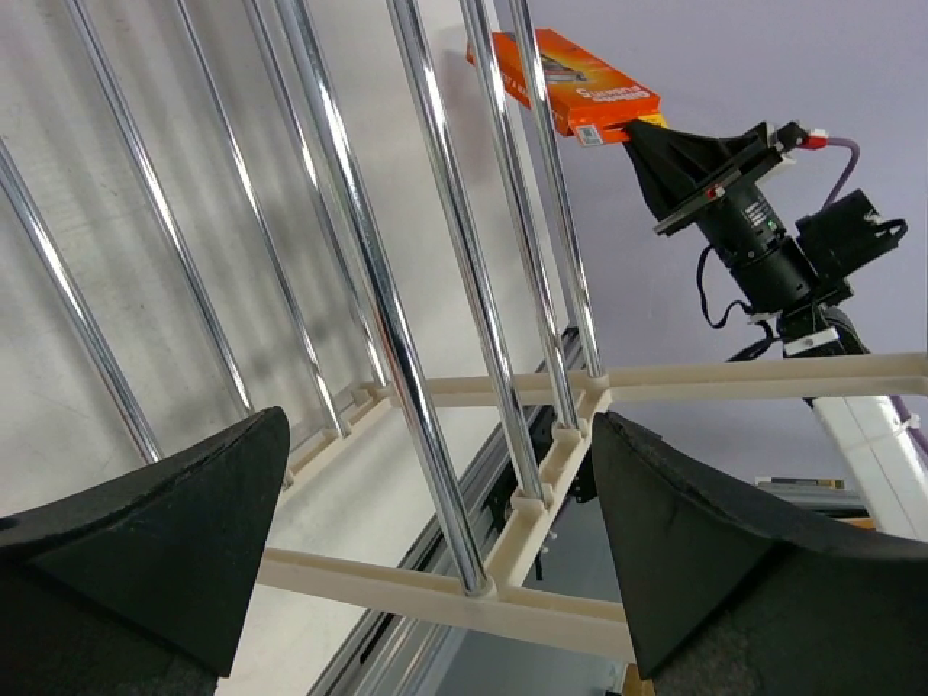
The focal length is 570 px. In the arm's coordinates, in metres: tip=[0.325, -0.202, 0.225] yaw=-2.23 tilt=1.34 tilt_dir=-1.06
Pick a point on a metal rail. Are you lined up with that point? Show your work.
Metal rail: at (442, 167)
Going straight down, the gripper lands at: (53, 440)
Error right in the picture ≈ 0.009 m
Error up in the picture ≈ 0.080 m
Picture right, in the arm's axes = (cos(yaw), sin(yaw)) = (cos(-2.23), sin(-2.23)) = (-0.612, -0.790)
Picture up, in the arm's axes = (-sin(yaw), cos(yaw)) = (0.790, -0.612)
Move = error right × picture right + error up × picture up = 0.009 × (-0.612, -0.790) + 0.080 × (0.790, -0.612) = (0.058, -0.056) m
Goal = tip + move = (0.325, -0.202) + (0.058, -0.056) = (0.383, -0.258) m
Distance to move = √(0.058² + (-0.056)²) = 0.081 m
Lined up (within 0.02 m)? 0.081 ≥ 0.02, so no
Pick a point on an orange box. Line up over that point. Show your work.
Orange box: at (595, 97)
Going straight down, the gripper lands at: (53, 440)
Error right in the picture ≈ 0.283 m
Error up in the picture ≈ 0.296 m
Picture right, in the arm's axes = (cos(yaw), sin(yaw)) = (cos(-2.23), sin(-2.23)) = (-0.612, -0.790)
Picture up, in the arm's axes = (-sin(yaw), cos(yaw)) = (0.790, -0.612)
Move = error right × picture right + error up × picture up = 0.283 × (-0.612, -0.790) + 0.296 × (0.790, -0.612) = (0.061, -0.405) m
Goal = tip + move = (0.325, -0.202) + (0.061, -0.405) = (0.386, -0.607) m
Distance to move = √(0.061² + (-0.405)²) = 0.410 m
Lined up before the move (within 0.02 m)? 0.410 ≥ 0.02, so no
